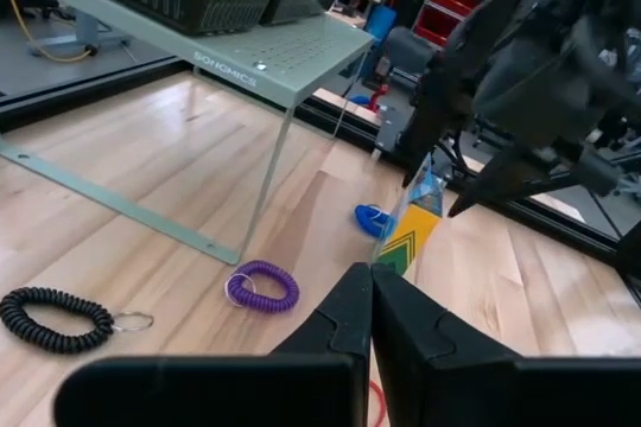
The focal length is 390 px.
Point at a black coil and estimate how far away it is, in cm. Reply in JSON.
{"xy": [62, 344], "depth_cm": 20.9}
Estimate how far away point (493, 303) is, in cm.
39.9
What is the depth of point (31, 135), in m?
0.338
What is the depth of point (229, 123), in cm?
49.0
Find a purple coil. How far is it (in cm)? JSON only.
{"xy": [267, 304], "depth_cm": 28.4}
